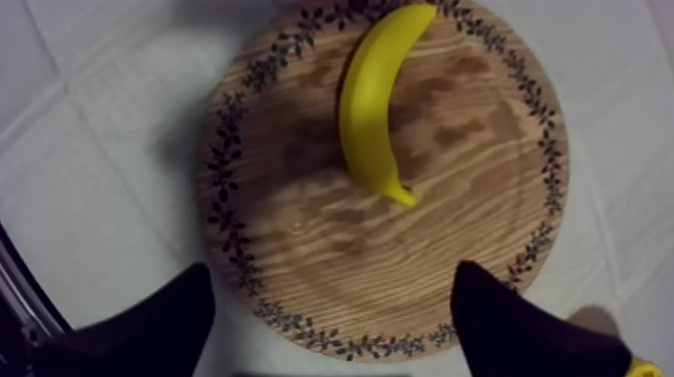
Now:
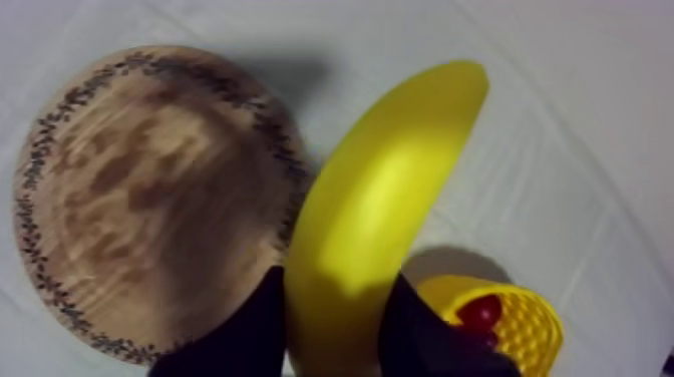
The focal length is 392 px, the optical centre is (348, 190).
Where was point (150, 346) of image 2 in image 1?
[329, 331]
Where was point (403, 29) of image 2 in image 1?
[653, 108]
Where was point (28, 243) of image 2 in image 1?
[216, 157]
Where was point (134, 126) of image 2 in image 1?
[425, 80]
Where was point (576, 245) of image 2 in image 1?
[665, 338]
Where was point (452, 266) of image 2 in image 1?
[598, 326]
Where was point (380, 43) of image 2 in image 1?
[637, 113]
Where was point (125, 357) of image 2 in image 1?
[290, 335]
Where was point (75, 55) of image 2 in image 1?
out of view
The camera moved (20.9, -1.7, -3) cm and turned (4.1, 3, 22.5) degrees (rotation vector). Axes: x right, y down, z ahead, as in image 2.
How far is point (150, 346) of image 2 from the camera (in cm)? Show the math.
Match in image 1: (329, 331)
Lens distortion: too large to triangulate
Depth by eye ≈ 32.0 cm
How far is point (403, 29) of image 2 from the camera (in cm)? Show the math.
Match in image 1: (653, 108)
Lens distortion: too large to triangulate
Depth by eye ≈ 38.8 cm
